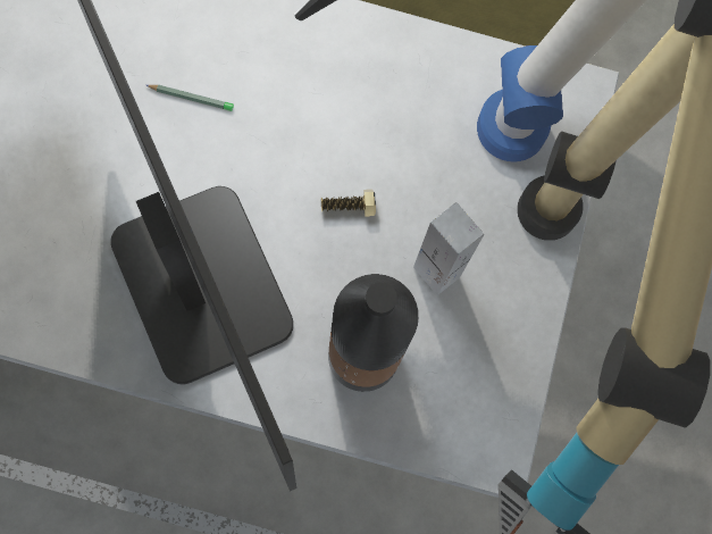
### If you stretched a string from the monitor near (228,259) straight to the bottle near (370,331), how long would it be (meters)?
0.34 metres.

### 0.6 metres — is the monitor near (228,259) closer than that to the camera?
Nope.

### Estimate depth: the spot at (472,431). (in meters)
1.26 metres.

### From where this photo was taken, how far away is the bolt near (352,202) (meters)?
1.30 metres.

